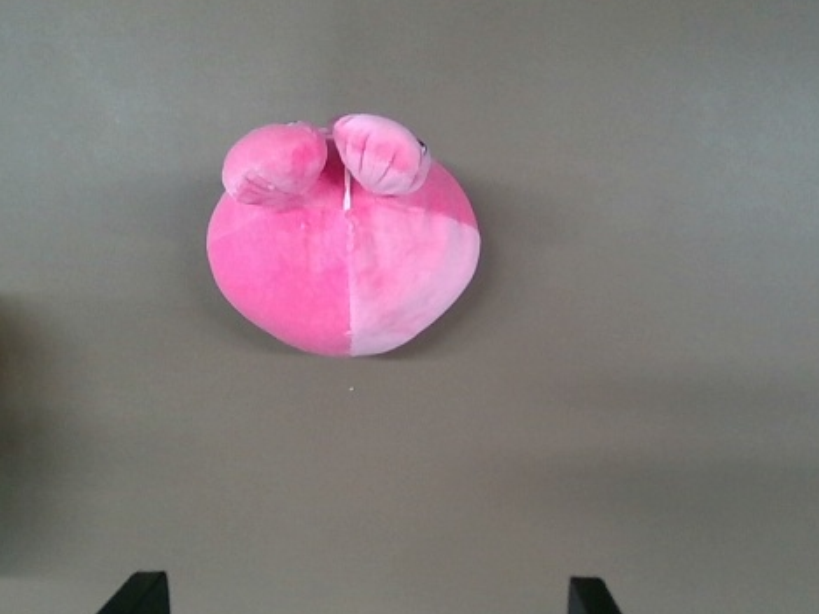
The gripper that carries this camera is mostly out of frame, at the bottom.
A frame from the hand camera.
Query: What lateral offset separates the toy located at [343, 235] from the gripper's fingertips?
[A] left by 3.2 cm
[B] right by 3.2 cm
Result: A
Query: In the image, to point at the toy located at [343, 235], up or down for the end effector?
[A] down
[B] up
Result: B
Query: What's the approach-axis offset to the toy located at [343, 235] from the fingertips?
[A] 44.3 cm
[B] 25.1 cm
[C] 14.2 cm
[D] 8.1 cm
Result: B
